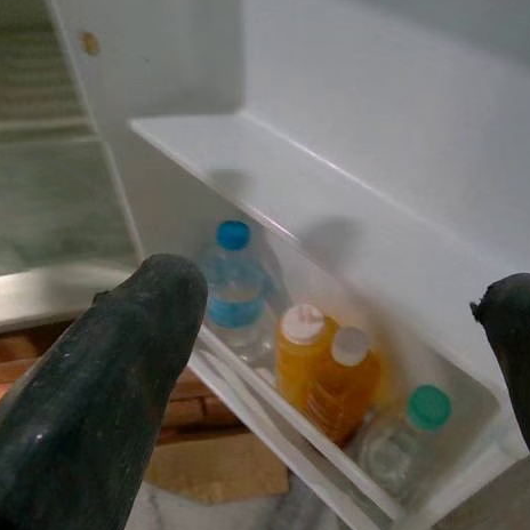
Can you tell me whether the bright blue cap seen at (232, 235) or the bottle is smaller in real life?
the bright blue cap

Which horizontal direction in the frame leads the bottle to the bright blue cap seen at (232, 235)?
left

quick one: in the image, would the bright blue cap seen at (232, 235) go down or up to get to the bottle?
down

